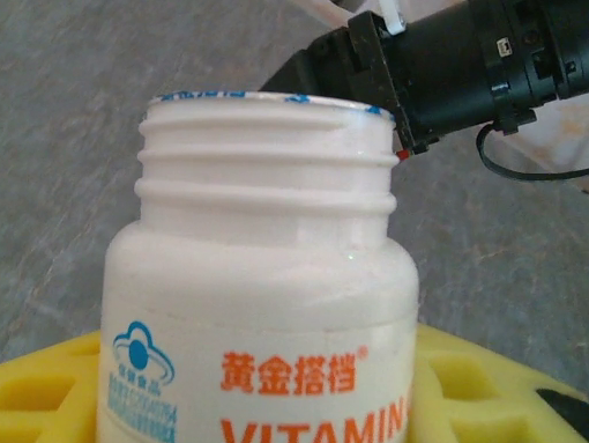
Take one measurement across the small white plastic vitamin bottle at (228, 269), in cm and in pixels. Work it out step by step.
Actual size ≈ 4.1 cm
Edge pixels: (106, 269), (415, 269)
Size in the image = 415 - 106 = 309 px
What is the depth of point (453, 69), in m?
0.19
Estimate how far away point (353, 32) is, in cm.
19.0
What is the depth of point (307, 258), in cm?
5.2
